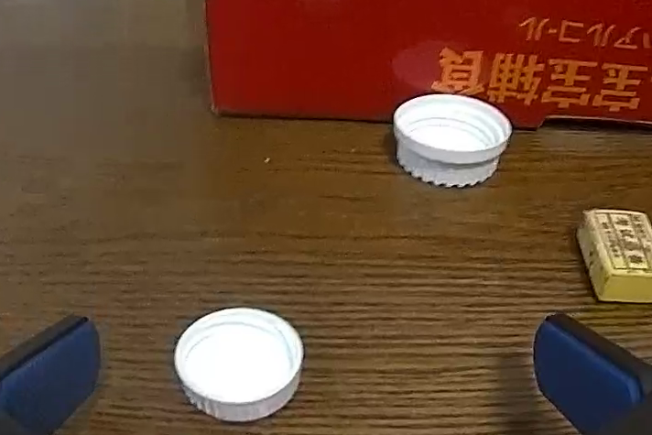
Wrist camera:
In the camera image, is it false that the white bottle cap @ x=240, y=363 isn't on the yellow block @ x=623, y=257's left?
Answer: Yes.
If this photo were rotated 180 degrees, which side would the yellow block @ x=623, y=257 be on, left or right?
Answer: Left.
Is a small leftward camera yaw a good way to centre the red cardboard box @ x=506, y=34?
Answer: No.
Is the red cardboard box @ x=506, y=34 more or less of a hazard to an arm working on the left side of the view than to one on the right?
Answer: Less.
